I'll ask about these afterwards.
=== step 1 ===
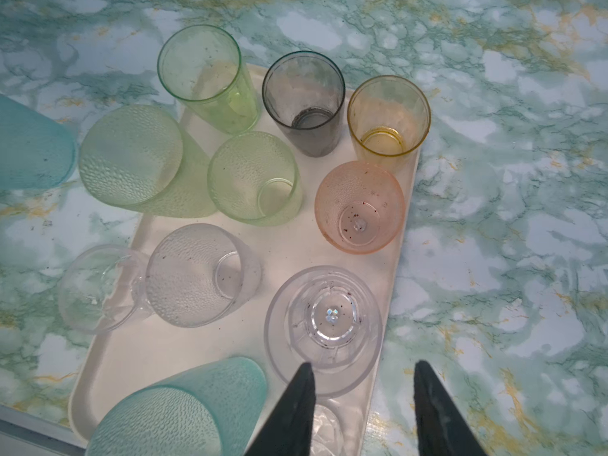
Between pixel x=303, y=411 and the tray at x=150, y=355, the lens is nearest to pixel x=303, y=411.
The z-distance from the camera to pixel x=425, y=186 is 29.1 cm.
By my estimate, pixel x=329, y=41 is 34.3 cm from the camera.
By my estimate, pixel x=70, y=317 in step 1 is 32.7 cm from the camera.
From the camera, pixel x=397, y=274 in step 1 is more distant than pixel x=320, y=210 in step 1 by 5.2 cm.
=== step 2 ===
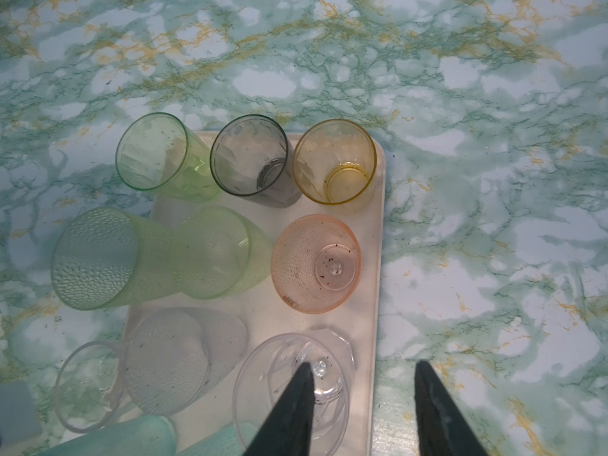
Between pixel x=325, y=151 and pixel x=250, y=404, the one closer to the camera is pixel x=250, y=404.
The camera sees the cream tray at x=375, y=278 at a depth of 27.9 cm.
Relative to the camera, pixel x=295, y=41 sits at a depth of 36.9 cm.
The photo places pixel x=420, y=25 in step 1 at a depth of 32.5 cm.
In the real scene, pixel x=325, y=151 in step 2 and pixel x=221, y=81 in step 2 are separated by 20.2 cm, point to point.
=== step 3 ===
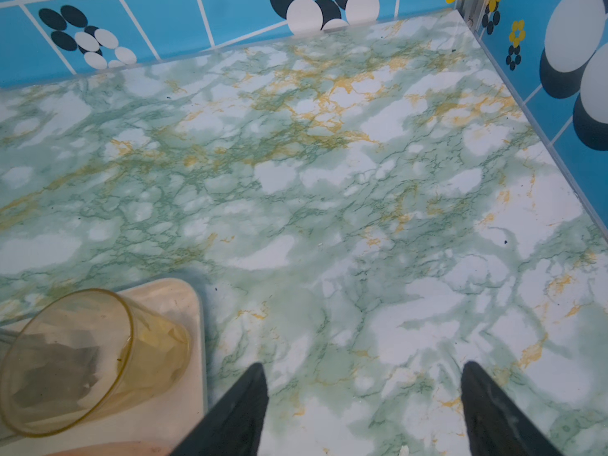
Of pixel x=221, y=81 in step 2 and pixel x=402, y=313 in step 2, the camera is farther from pixel x=221, y=81 in step 2.
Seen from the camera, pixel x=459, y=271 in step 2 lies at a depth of 25.7 cm.
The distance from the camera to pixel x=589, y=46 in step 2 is 25.0 cm.
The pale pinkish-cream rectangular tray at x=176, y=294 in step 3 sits 28.5 cm from the camera.
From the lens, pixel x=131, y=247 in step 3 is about 32.0 cm away.
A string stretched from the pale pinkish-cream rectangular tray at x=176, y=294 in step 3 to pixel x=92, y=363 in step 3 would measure 6.6 cm.
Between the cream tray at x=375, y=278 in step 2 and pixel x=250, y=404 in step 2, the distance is 14.5 cm.
